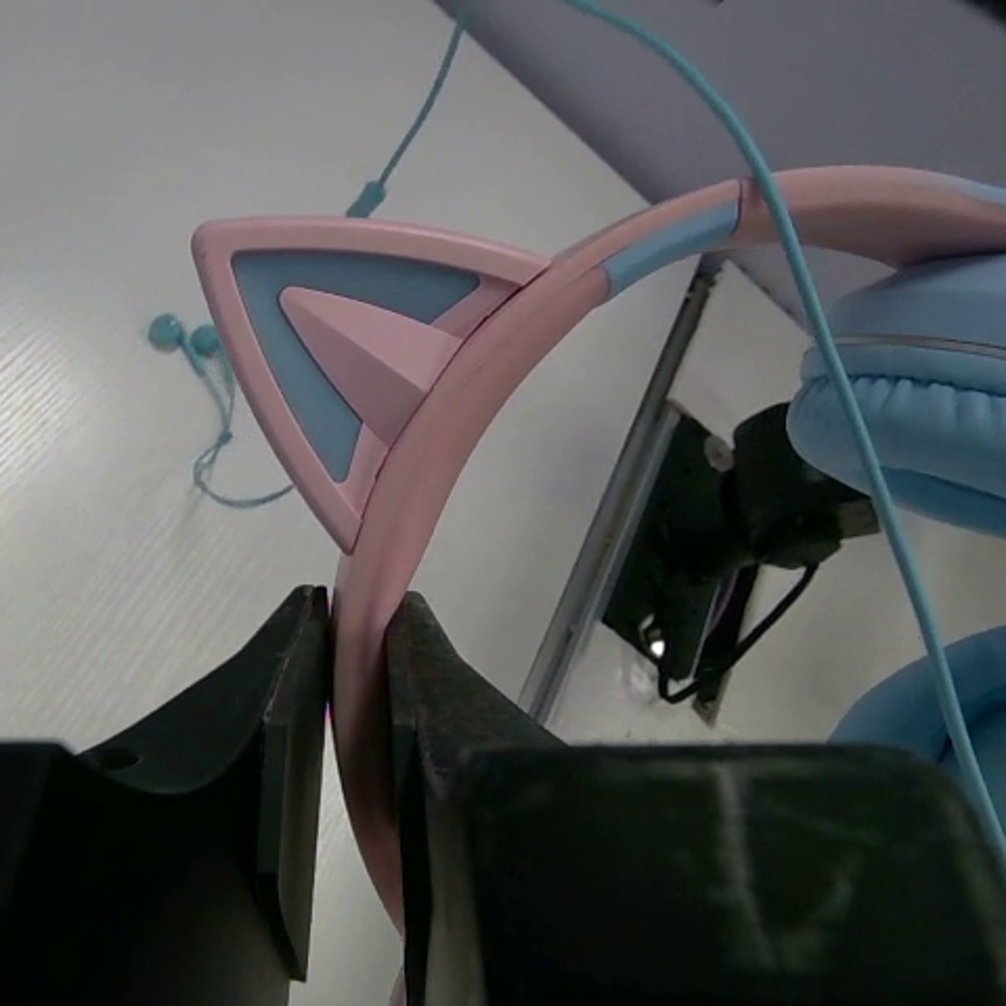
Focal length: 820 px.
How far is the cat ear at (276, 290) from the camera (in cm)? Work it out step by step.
Physical size ≈ 4.2 cm
Endpoints: (195, 235), (427, 393)
Size in the image = sqrt((427 - 195)^2 + (393 - 235)^2) = 281 px
Depth = focal length * physical size / size in the image = 820 * 4.2 / 281 = 12.3 cm
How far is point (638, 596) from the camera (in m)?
0.526
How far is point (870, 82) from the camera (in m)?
0.565
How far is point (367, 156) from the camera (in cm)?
55.5
